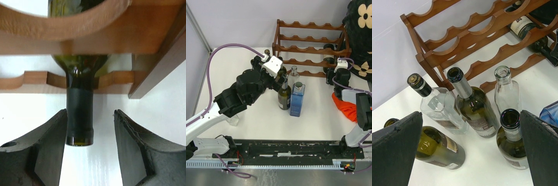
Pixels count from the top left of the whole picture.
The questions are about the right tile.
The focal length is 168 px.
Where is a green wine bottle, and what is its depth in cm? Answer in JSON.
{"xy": [472, 104], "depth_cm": 35.4}
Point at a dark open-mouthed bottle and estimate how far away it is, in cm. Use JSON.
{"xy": [511, 135], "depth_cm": 24.9}
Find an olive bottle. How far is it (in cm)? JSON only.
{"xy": [437, 145], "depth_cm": 35.4}
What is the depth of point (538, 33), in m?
0.484
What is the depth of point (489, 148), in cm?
49.6
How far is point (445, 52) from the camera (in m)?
0.398
